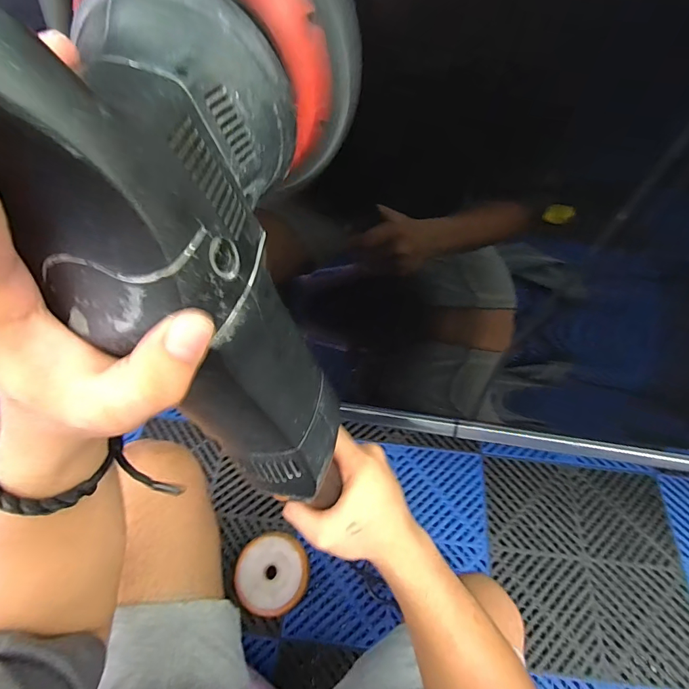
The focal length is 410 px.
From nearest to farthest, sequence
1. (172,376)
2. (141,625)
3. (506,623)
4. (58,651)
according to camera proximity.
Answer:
(172,376)
(58,651)
(141,625)
(506,623)

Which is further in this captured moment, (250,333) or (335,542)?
(335,542)

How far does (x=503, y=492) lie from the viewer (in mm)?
939

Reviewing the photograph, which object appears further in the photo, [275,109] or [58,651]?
[58,651]

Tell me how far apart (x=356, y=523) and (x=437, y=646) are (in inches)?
4.79

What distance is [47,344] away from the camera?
6.00 inches

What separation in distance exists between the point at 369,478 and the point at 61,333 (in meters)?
0.253

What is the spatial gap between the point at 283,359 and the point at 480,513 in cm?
84.7

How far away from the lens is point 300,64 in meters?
0.192

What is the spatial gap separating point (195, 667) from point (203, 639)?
25 millimetres

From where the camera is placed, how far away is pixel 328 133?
0.228 meters

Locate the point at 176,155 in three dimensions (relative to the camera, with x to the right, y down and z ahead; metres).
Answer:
(-0.058, -0.065, 0.143)

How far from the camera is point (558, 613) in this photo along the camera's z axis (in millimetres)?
814

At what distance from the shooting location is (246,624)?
78.3 cm

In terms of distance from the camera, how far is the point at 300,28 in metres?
0.183

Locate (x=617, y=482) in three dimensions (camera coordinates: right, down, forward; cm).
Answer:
(62.8, 31.8, 95.5)

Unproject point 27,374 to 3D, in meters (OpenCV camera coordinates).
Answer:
(-0.117, 0.011, 0.153)

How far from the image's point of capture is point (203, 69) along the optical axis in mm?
158

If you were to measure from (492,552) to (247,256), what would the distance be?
2.969 ft

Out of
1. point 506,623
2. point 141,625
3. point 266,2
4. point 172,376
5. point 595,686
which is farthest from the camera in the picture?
point 595,686

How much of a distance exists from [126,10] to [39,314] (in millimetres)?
123

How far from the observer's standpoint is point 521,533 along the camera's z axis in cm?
89.0

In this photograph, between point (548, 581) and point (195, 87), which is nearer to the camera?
point (195, 87)
